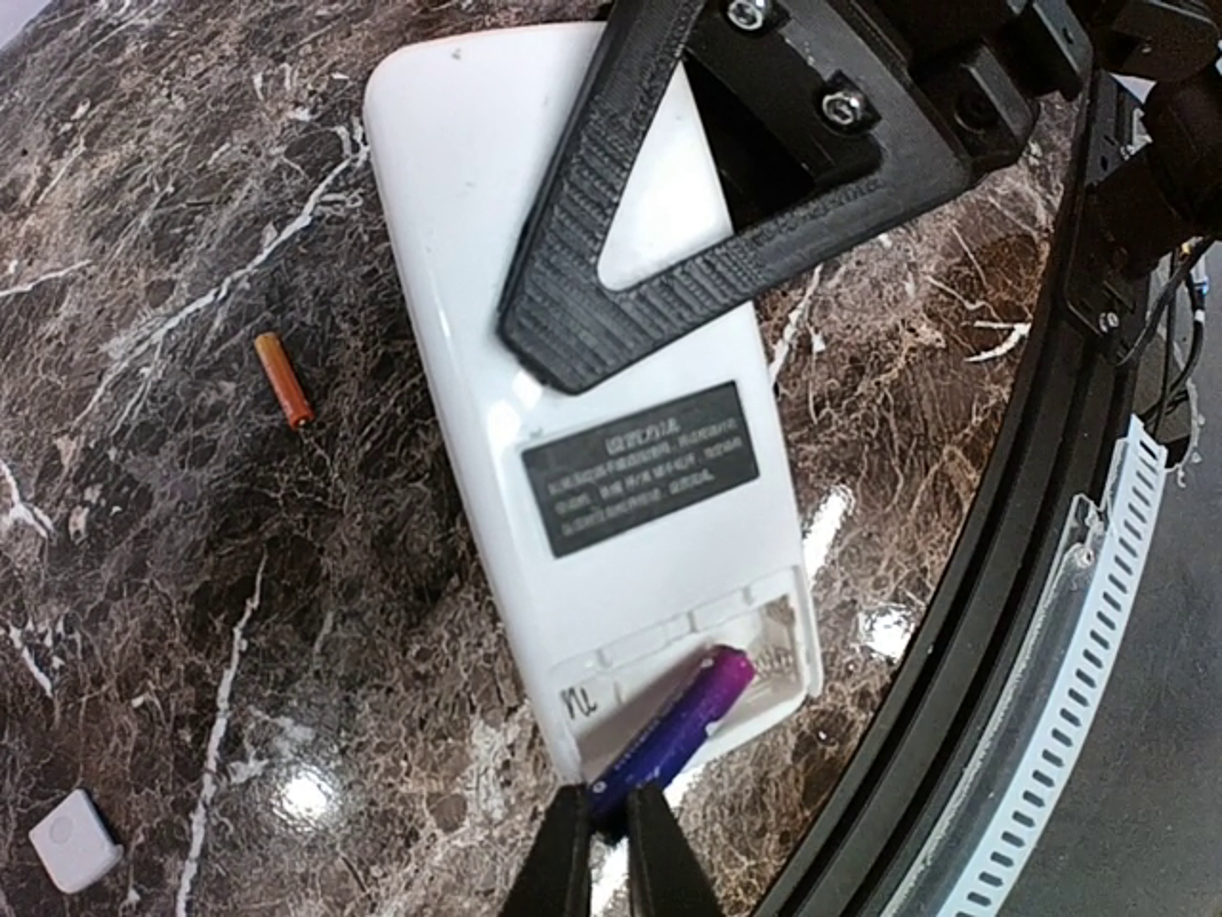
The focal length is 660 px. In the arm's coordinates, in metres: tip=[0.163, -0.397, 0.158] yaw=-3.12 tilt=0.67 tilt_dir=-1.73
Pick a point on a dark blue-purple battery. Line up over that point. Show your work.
Dark blue-purple battery: pixel (688, 717)
Spot straight below the gripper: (556, 700)
Offset right in the image ≈ 0.013 m
Offset up in the image ≈ 0.013 m, after correcting for the viewing angle (in raw pixels, the point is below the landing spot)
Image right, in the arm's axes = (cos(yaw), sin(yaw)) = (cos(-3.12), sin(-3.12)) = (-1.000, -0.022)
Image up, in the arm's axes = (-sin(yaw), cos(yaw)) = (0.022, -1.000)
Move = offset right × image right + offset up × image up = 0.013 × (-1.000, -0.022) + 0.013 × (0.022, -1.000) = (-0.013, -0.013) m
Target = tip + move = (0.163, -0.397) + (-0.013, -0.013) = (0.150, -0.410) m
Distance to move = √((-0.013)² + (-0.013)²) = 0.018 m
Lined up already (within 0.02 m)? 0.018 < 0.02, so yes
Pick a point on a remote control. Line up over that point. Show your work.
Remote control: pixel (501, 405)
Spot straight below the gripper: (556, 700)
Offset right in the image ≈ -0.017 m
Offset up in the image ≈ 0.059 m
Image right, in the arm's axes = (cos(yaw), sin(yaw)) = (cos(-3.12), sin(-3.12)) = (-1.000, -0.022)
Image up, in the arm's axes = (-sin(yaw), cos(yaw)) = (0.022, -1.000)
Move = offset right × image right + offset up × image up = -0.017 × (-1.000, -0.022) + 0.059 × (0.022, -1.000) = (0.018, -0.059) m
Target = tip + move = (0.163, -0.397) + (0.018, -0.059) = (0.181, -0.456) m
Distance to move = √(0.018² + (-0.059)²) = 0.062 m
Lined up already (within 0.02 m)? 0.062 ≥ 0.02, so no
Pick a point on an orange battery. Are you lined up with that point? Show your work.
Orange battery: pixel (283, 377)
Spot straight below the gripper: (556, 700)
Offset right in the image ≈ -0.109 m
Offset up in the image ≈ 0.122 m
Image right, in the arm's axes = (cos(yaw), sin(yaw)) = (cos(-3.12), sin(-3.12)) = (-1.000, -0.022)
Image up, in the arm's axes = (-sin(yaw), cos(yaw)) = (0.022, -1.000)
Move = offset right × image right + offset up × image up = -0.109 × (-1.000, -0.022) + 0.122 × (0.022, -1.000) = (0.112, -0.120) m
Target = tip + move = (0.163, -0.397) + (0.112, -0.120) = (0.275, -0.517) m
Distance to move = √(0.112² + (-0.120)²) = 0.164 m
Lined up (within 0.02 m)? 0.164 ≥ 0.02, so no
